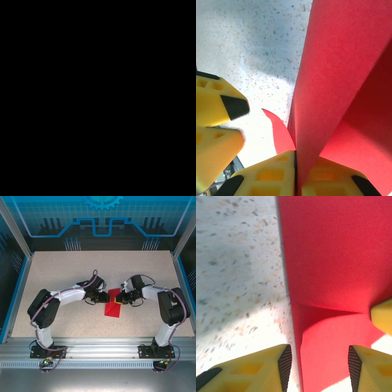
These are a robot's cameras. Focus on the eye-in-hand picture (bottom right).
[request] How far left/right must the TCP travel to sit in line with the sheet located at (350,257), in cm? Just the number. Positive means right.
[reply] 2.3
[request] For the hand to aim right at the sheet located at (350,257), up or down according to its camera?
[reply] up
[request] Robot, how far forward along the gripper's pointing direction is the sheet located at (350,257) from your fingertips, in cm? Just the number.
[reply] 5.6
